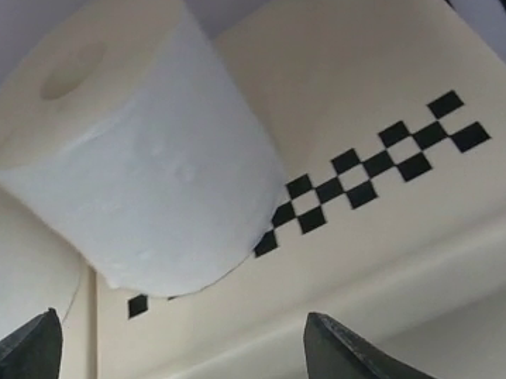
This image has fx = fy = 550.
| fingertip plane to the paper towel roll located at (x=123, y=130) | 83 millimeters. |
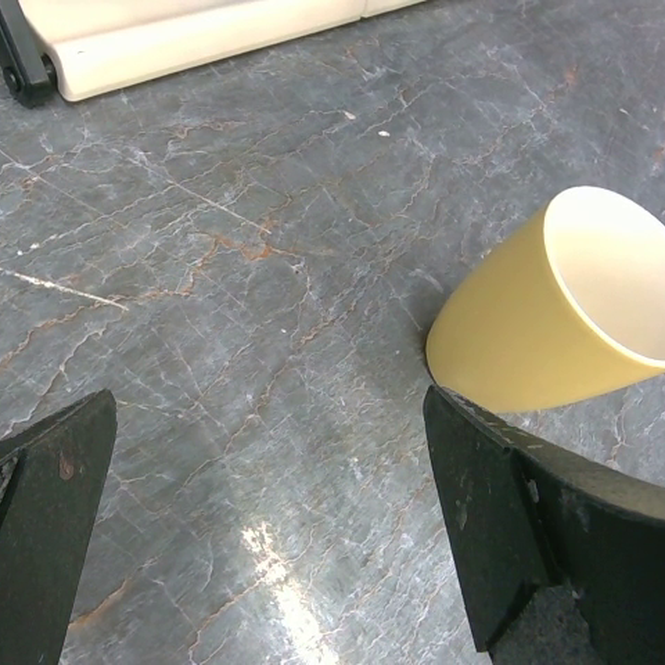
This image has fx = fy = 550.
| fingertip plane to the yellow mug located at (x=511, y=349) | 57 millimeters. |
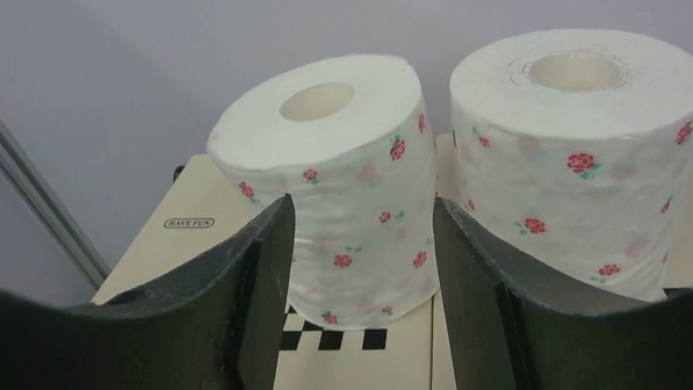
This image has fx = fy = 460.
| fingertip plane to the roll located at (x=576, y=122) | 37 millimeters. |
